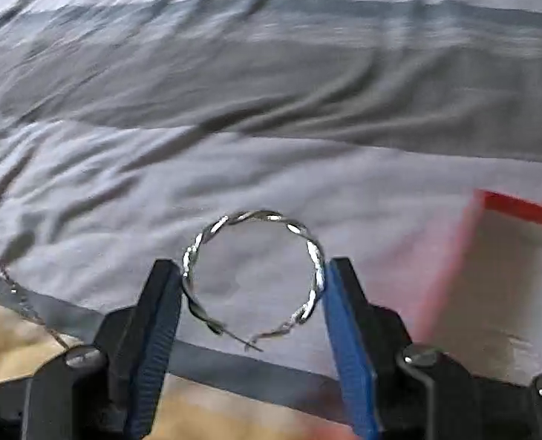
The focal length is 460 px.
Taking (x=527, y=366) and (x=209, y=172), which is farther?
(x=209, y=172)

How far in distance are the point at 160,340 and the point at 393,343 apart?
5.0cm

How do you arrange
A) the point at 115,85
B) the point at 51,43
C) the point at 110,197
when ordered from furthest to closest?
the point at 51,43, the point at 115,85, the point at 110,197

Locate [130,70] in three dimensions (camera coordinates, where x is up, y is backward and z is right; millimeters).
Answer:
(164, -473, -158)

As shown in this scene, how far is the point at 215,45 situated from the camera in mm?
473

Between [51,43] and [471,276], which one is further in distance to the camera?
[51,43]

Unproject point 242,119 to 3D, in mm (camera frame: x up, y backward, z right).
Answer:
(87, -388, -25)

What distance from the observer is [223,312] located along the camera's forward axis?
11.13 inches

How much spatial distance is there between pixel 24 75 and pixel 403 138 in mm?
477

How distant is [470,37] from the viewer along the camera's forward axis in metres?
0.42

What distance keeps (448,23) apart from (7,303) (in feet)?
1.65

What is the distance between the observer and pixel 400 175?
326mm

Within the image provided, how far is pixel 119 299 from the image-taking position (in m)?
0.29

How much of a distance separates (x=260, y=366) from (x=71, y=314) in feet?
0.45

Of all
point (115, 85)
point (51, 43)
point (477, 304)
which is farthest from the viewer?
point (51, 43)

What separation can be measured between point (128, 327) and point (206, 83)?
37.4cm

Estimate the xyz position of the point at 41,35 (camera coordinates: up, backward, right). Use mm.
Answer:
(266, -579, -344)

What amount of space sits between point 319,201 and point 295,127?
8.1cm

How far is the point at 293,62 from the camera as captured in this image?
0.43 metres

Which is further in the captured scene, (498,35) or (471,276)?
(498,35)

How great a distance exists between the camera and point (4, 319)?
296 millimetres

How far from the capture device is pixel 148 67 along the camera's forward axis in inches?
18.43

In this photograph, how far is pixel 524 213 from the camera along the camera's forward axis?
250 millimetres
